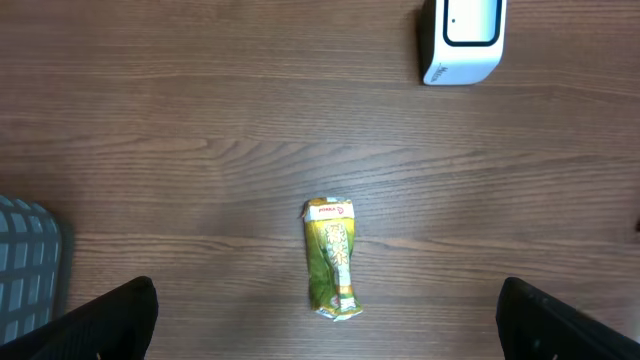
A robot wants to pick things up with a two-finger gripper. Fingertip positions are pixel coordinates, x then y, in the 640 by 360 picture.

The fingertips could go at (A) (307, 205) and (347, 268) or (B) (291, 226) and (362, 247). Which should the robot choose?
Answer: B

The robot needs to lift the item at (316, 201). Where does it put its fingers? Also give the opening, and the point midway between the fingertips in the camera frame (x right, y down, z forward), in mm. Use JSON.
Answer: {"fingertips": [[298, 254], [361, 254]], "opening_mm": 75, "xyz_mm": [10, 86, 383]}

